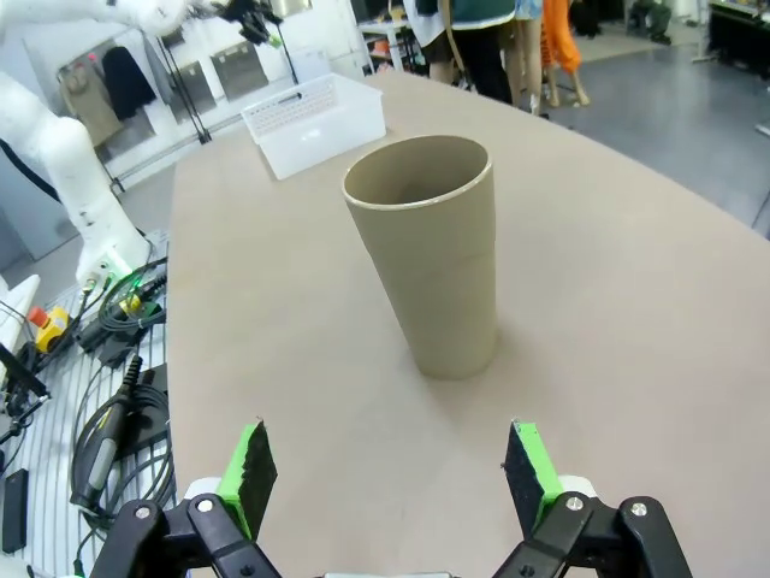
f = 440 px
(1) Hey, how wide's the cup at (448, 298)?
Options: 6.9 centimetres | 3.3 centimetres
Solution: 6.9 centimetres
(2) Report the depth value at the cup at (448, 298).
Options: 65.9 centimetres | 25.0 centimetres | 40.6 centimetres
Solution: 25.0 centimetres
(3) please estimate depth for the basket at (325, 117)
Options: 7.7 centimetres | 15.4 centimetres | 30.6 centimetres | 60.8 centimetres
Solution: 60.8 centimetres
